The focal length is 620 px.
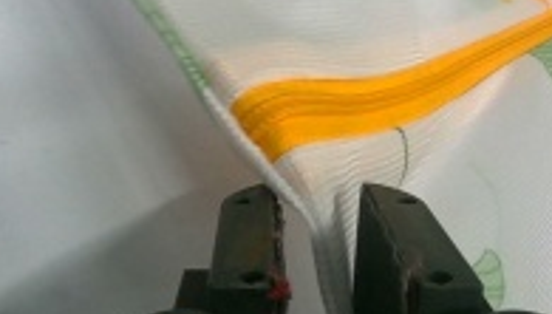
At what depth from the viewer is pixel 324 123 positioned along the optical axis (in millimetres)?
146

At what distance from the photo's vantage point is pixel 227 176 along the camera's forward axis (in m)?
0.116

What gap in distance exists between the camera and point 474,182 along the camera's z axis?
0.607 feet

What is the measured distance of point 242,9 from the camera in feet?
0.484

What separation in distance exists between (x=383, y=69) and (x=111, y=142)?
98 mm

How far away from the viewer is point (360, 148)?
0.500 ft

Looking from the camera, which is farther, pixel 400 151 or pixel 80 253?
pixel 400 151

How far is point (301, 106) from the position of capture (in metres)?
0.140

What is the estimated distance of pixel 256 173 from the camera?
0.392 feet

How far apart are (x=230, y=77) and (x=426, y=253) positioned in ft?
0.205

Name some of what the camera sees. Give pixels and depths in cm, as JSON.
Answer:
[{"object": "zipper", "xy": [426, 91], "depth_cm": 18.6}]

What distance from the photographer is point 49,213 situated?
103 mm

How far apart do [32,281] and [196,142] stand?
3.8 centimetres

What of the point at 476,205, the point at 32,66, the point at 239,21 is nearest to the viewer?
the point at 32,66

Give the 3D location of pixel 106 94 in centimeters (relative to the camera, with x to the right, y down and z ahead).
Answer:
(-2.8, -1.0, 10.3)

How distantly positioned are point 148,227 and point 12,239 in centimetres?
2.2

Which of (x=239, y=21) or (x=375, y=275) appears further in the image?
(x=239, y=21)

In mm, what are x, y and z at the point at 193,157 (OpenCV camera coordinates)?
(-15, 0, 111)
